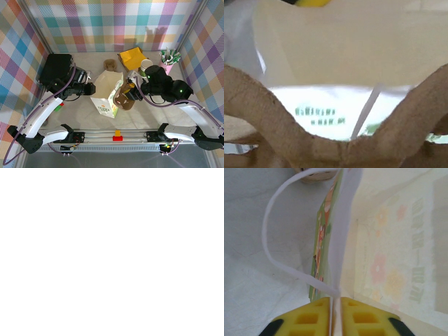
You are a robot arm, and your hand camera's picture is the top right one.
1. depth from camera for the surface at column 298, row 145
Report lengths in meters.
About 0.066 m from the camera.
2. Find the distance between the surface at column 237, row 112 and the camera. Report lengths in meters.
It's about 0.071 m away.
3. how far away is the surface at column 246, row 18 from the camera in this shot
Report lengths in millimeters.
Around 610 mm.
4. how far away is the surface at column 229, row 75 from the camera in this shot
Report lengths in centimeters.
Close to 6.8 cm.
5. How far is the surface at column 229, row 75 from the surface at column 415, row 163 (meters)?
About 0.068 m apart.
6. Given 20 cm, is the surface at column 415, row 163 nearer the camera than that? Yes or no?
yes
